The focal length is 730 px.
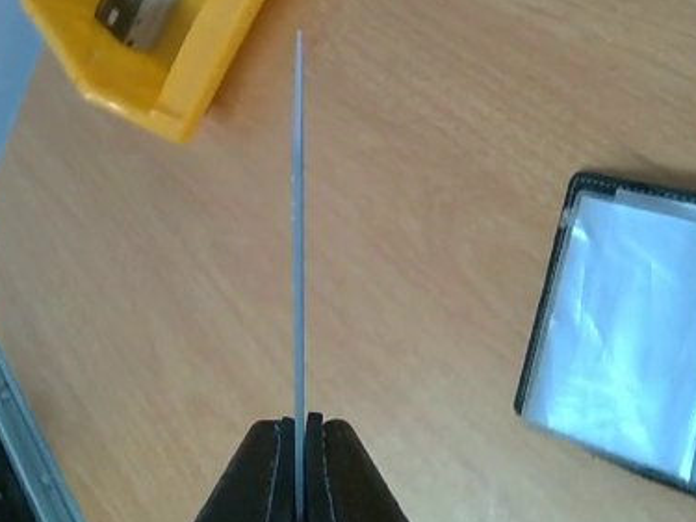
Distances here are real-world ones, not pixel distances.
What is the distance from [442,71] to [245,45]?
0.149m

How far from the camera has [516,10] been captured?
1.080ft

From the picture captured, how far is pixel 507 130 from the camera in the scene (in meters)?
0.330

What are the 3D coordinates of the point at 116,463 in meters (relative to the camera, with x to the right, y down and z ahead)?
(-0.161, 0.139, 0.507)

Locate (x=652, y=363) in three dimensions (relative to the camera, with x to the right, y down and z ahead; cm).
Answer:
(10.9, 3.6, 27.4)

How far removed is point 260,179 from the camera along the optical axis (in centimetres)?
43.0

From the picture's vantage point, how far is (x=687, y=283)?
0.882ft

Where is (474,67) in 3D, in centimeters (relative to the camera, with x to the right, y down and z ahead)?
(5.9, -9.1, 34.2)

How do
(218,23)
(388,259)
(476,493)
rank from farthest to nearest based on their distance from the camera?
(218,23) > (388,259) > (476,493)

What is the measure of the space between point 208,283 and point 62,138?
23.0 cm

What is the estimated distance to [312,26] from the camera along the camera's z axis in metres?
0.409

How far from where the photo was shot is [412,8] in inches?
14.40

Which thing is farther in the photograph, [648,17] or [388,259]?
[388,259]

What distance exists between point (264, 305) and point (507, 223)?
15.7 cm

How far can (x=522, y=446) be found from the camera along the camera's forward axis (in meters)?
0.320

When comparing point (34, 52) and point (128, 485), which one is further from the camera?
point (34, 52)

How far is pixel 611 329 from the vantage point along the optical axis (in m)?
0.281

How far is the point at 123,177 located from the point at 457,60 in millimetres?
282

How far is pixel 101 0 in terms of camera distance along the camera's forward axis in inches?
19.97

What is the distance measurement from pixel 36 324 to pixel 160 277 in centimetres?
17.4

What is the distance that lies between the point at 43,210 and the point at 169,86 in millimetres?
240

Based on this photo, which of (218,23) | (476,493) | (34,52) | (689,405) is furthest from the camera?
(34,52)
